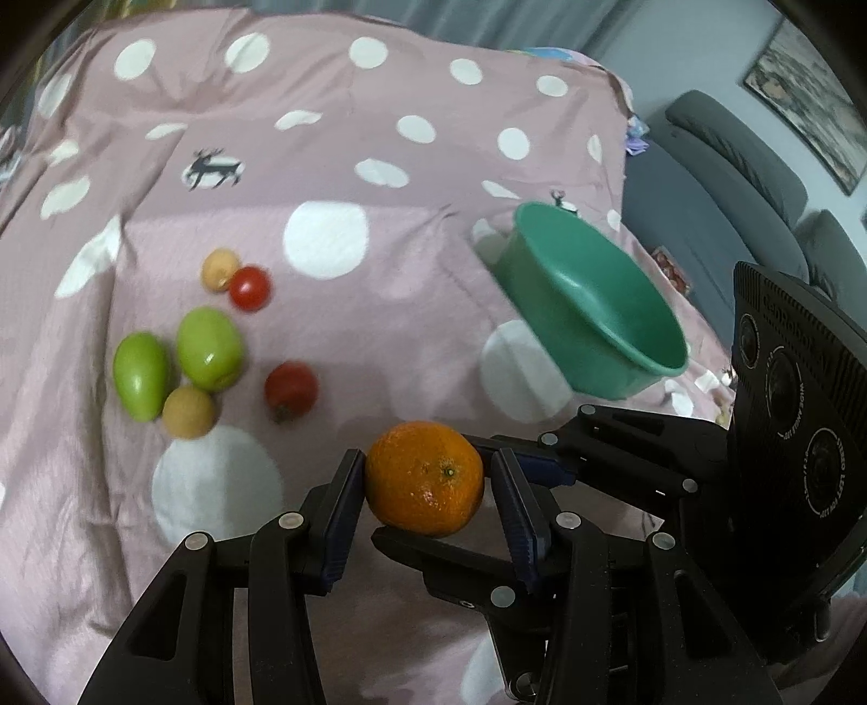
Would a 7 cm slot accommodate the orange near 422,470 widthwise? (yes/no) yes
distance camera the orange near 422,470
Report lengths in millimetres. It's about 101 mm away.
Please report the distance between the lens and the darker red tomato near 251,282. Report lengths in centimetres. Around 17.6 cm.
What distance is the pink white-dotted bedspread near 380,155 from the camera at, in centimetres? Depth: 37.6 cm.
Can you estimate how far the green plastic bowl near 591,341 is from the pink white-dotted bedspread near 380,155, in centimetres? Somewhere around 36.3 cm.
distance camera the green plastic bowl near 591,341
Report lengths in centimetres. Depth: 20.2 cm.
